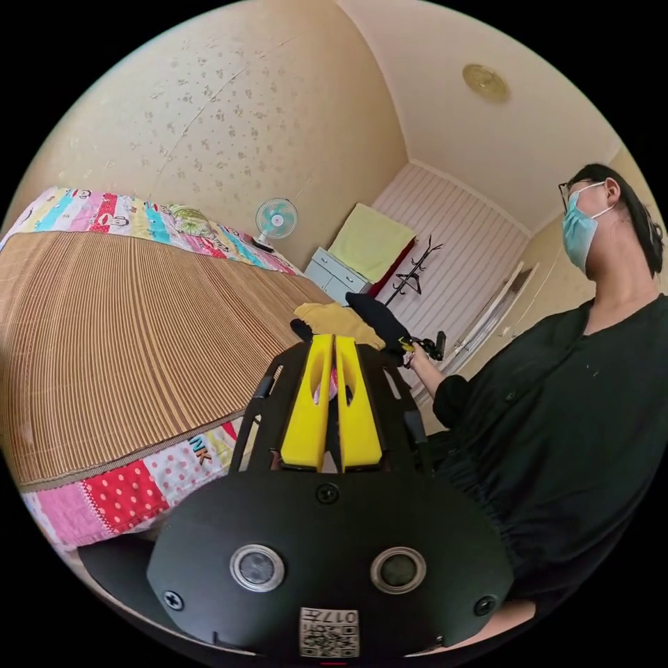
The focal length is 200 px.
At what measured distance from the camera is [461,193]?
6.996 ft

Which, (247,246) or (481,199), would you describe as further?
(481,199)

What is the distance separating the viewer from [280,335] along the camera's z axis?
0.720 m

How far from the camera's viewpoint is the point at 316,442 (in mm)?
65

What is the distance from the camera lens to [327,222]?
242.8cm

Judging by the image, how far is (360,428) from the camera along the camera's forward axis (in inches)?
2.77

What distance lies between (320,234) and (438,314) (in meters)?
2.016

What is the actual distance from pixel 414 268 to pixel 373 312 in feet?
6.705

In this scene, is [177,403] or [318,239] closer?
[177,403]

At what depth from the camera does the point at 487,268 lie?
85.55 inches

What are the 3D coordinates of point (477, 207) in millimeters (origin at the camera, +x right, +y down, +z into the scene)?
(2123, -2010, 2070)

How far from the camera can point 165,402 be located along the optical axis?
26.0cm

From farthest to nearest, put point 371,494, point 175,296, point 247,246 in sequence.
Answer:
point 247,246 > point 175,296 > point 371,494

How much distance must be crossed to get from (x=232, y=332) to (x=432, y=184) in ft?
11.604

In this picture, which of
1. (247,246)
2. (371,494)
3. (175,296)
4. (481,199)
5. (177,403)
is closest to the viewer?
(371,494)

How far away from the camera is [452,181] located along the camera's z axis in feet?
7.051

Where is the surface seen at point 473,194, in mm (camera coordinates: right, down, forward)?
(2105, -2247, 2054)

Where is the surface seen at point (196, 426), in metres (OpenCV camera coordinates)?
(-0.248, 0.152, 0.274)

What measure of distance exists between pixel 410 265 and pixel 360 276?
2.690 feet

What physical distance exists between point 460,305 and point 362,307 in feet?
7.446

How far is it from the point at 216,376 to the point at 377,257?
2556mm

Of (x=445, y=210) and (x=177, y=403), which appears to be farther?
(x=445, y=210)

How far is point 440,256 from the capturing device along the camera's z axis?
244.2 centimetres
